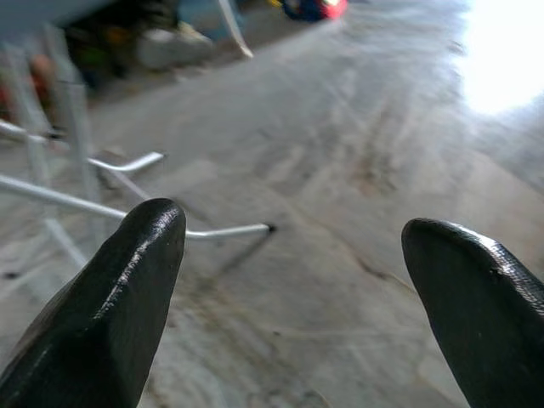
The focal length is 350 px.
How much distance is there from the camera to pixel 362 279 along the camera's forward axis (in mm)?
830

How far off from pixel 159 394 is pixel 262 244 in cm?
41.4

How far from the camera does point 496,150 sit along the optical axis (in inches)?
39.08

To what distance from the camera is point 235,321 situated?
0.825m

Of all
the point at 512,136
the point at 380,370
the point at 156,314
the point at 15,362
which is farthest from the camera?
the point at 512,136

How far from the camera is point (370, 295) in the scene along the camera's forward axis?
0.809m

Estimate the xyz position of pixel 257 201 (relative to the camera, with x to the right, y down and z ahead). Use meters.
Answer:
(-0.052, -0.004, 1.009)

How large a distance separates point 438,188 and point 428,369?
46.7 cm

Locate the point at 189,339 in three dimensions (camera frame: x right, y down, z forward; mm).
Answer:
(-205, 323, 817)

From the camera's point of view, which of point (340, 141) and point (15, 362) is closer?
point (15, 362)

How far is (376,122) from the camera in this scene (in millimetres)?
1145

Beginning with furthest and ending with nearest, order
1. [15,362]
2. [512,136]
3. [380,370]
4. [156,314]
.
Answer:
[512,136] → [380,370] → [156,314] → [15,362]

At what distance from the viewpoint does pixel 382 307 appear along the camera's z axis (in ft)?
2.596

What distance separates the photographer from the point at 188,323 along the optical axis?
2.749 ft

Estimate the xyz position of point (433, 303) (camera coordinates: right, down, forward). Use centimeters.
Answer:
(4.0, 2.6, 8.8)

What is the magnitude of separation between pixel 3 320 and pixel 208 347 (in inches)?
22.03

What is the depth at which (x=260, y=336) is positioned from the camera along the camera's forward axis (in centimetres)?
80.0

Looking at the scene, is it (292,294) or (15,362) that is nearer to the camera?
(15,362)

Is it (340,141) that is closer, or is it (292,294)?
(292,294)

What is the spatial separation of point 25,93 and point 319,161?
75.6 cm

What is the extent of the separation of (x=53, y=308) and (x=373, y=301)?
81.6 cm

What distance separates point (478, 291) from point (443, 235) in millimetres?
16

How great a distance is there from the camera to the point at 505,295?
63mm
